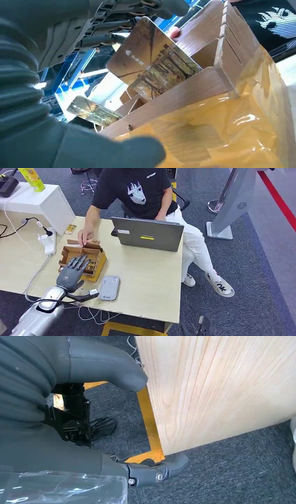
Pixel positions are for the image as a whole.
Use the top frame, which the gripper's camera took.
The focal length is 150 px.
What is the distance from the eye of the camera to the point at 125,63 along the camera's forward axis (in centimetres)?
10.8

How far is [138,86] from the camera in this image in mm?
122

